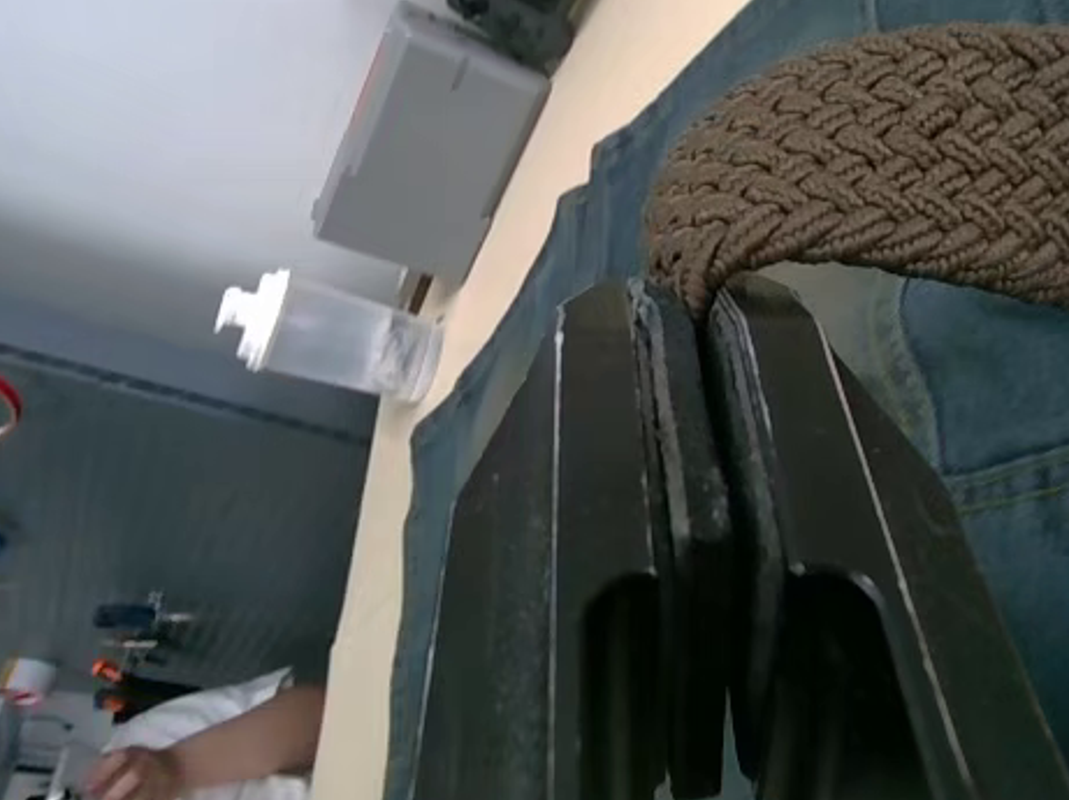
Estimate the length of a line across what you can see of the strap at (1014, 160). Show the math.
True span ≈ 2.5 cm
Opposite edges: (1009, 294), (1019, 29)
Span in pixels = √((1019 − 1009)² + (294 − 29)²) = 265 px
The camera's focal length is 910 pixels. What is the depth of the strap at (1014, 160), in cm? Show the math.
Depth = focal length × true span ÷ span in pixels = 910 × 2.5 ÷ 265 = 8.6 cm
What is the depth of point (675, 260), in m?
0.085
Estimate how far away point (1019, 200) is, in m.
0.082
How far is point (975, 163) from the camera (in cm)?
8.3
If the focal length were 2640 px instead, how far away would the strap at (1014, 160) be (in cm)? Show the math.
Depth = focal length × true span ÷ span in pixels = 2640 × 2.5 ÷ 265 = 24.9 cm
